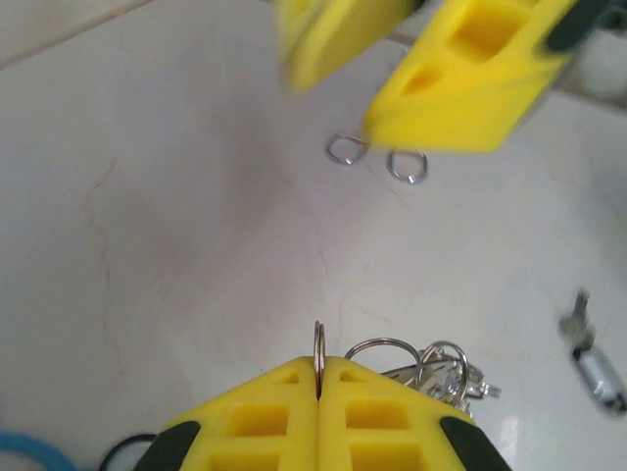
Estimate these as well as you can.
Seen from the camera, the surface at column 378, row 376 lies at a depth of 7.9 cm.
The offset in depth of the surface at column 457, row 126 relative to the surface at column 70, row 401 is -15.1 cm.
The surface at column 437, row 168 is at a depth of 40.0 cm.
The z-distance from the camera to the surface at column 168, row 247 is 31.0 cm.
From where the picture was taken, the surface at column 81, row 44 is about 49.3 cm away.
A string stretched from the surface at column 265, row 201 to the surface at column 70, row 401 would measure 20.6 cm.
